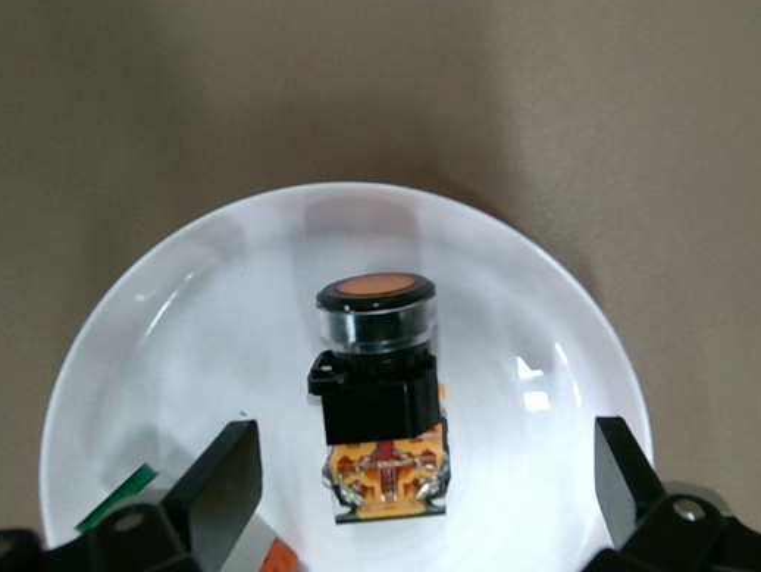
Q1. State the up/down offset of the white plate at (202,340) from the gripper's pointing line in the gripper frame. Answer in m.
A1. 0.020 m up.

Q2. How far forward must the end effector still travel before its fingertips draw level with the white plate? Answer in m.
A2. 0.020 m.

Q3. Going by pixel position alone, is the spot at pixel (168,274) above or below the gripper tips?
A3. Above.

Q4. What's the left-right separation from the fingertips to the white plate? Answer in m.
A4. 0.073 m left.

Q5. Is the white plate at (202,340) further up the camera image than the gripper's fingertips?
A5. Yes.

